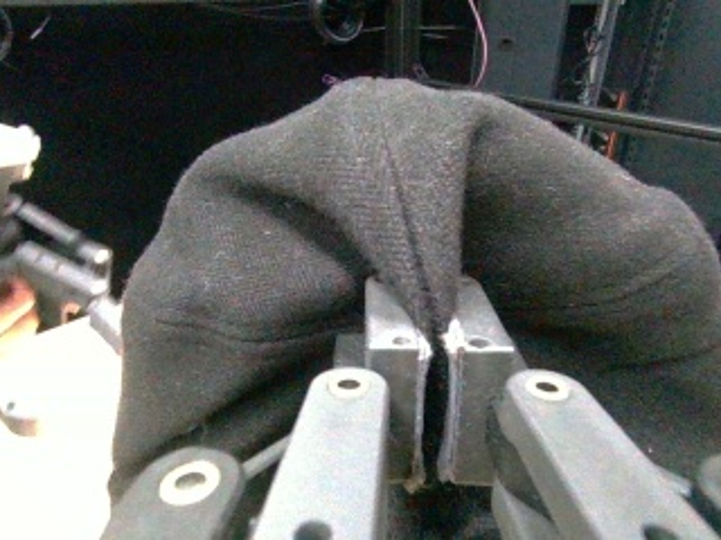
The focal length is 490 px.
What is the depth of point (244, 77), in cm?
128.3
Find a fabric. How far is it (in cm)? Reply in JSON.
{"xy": [411, 185], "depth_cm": 8.6}
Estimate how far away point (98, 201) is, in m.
1.142
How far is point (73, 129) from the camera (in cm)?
105.8
